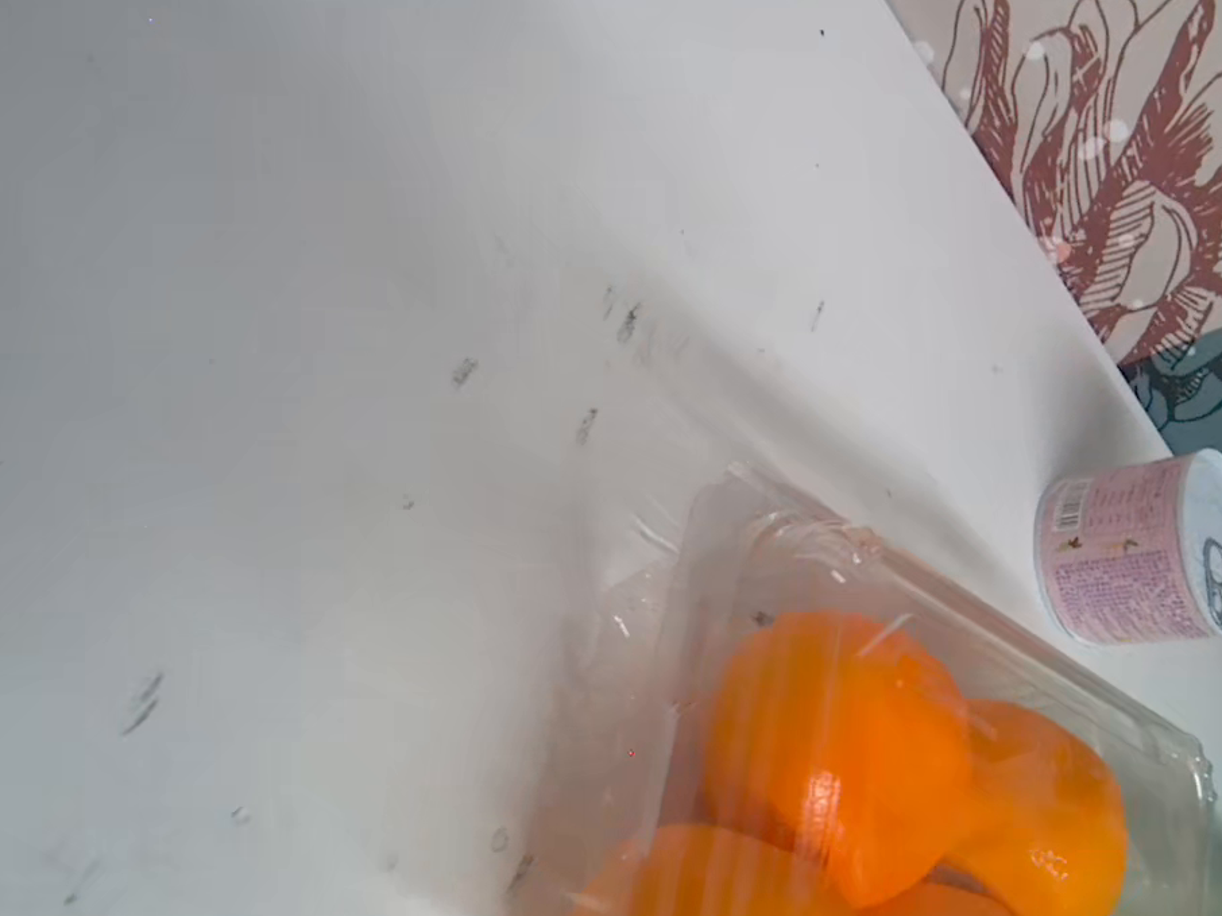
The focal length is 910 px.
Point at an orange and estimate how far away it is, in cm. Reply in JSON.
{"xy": [839, 718], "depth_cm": 22.5}
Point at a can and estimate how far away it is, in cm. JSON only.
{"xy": [1145, 538], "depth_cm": 36.9}
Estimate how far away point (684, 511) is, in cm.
28.5
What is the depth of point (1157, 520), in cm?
36.7
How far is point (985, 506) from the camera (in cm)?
38.6
